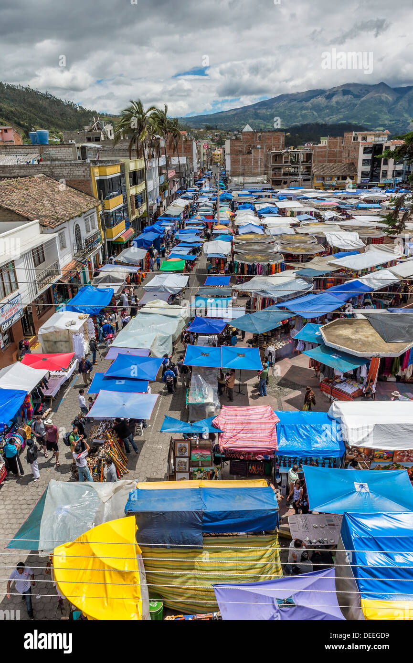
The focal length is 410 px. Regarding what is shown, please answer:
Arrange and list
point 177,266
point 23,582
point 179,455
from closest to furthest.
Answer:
point 23,582 → point 179,455 → point 177,266

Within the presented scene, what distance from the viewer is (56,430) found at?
12109mm

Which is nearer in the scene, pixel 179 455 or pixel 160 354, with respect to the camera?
pixel 179 455

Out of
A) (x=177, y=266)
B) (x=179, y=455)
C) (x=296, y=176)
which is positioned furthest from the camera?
(x=296, y=176)

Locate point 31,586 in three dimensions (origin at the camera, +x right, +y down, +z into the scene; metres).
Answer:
(-3.53, 5.17, 8.30)

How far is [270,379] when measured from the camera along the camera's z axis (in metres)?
16.7

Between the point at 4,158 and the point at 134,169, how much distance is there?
10999 mm

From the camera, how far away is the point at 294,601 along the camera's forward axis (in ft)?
21.7

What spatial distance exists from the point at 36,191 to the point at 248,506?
2224 cm

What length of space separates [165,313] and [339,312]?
7865 mm

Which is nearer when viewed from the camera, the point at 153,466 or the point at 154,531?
the point at 154,531

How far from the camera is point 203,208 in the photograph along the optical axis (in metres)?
49.3

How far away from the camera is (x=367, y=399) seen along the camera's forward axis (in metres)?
14.9

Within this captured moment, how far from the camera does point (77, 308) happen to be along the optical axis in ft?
63.6

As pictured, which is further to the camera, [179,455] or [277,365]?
[277,365]

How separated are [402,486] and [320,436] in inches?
90.3

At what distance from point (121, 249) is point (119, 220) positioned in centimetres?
260

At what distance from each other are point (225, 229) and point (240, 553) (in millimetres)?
31916

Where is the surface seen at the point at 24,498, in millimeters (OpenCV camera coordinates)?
(-4848, 4436, 10922)

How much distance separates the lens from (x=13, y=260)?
17562 mm

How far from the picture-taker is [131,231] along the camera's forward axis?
121 ft

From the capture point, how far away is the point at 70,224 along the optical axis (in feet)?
79.2

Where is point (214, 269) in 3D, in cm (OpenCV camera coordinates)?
(56, -452, 3002)
